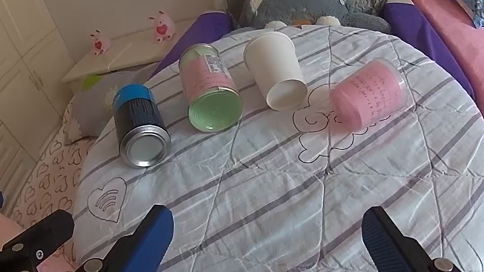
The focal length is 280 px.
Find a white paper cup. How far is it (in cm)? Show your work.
Location: (277, 71)
Edge pixels: (255, 81), (298, 60)
Apparent size = √((298 - 255)² + (81 - 60)²) = 48 px
Real size ≈ 6.1 cm
Depth = focal length · real size / apparent size = 280 · 6.1 / 48 = 35.6 cm
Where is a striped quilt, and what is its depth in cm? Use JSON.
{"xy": [293, 211], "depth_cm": 24.7}
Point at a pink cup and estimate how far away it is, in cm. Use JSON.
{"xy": [370, 97], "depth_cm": 26.5}
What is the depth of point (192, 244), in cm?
24.2
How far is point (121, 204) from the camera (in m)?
0.288
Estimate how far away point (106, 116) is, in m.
1.082
